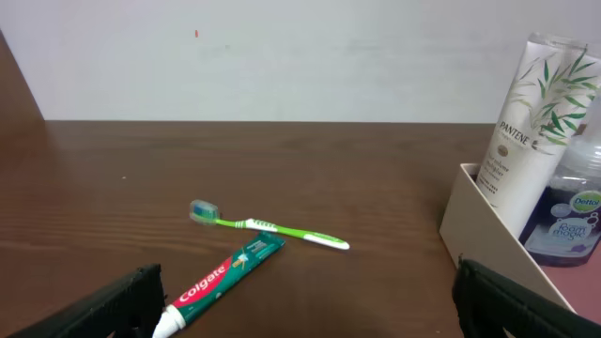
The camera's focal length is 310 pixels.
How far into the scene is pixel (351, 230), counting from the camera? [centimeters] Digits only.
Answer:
35.4
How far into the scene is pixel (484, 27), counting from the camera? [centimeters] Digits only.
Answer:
51.4
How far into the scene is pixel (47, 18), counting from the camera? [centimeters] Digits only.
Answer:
53.4
